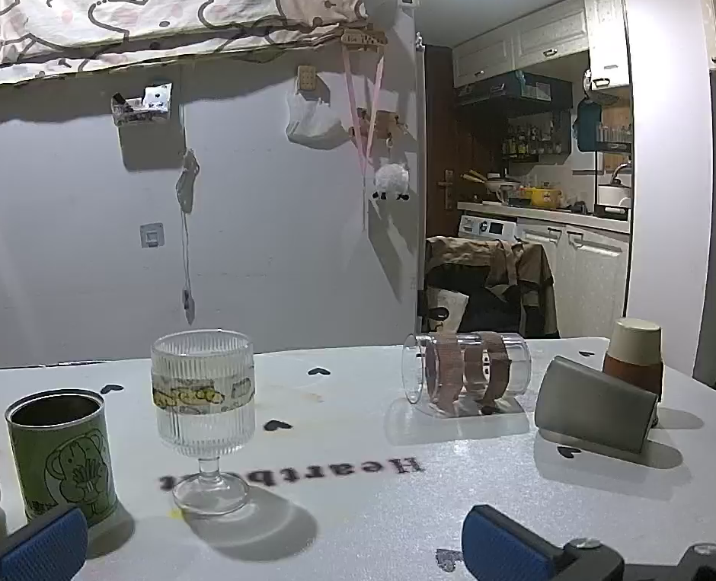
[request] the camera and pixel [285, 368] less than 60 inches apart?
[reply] Yes
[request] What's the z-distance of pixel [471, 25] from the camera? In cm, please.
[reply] Estimated at 292.9 centimeters.
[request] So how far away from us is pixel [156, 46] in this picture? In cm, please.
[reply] I'd estimate 114.1 centimeters.
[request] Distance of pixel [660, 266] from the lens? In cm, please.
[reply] Its depth is about 187.8 centimeters.
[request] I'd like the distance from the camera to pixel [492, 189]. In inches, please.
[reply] About 129.6 inches from the camera.
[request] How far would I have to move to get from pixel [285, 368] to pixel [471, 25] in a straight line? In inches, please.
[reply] approx 112.0 inches
